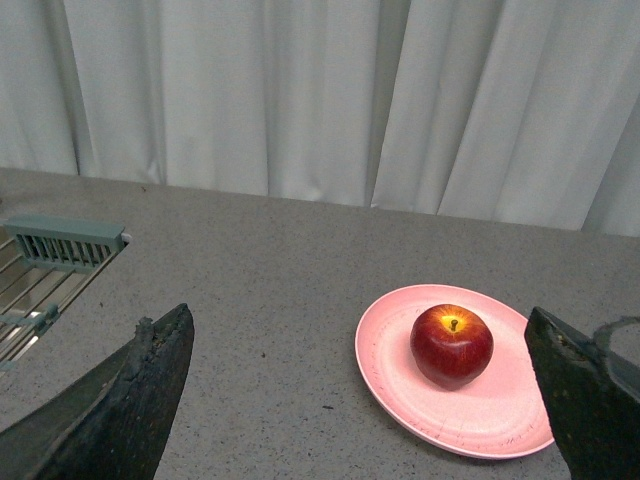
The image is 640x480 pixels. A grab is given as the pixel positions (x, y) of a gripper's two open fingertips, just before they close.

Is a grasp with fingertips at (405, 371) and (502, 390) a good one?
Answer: No

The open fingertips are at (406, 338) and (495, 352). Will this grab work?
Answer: Yes

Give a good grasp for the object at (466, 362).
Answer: [[407, 331], [494, 362]]

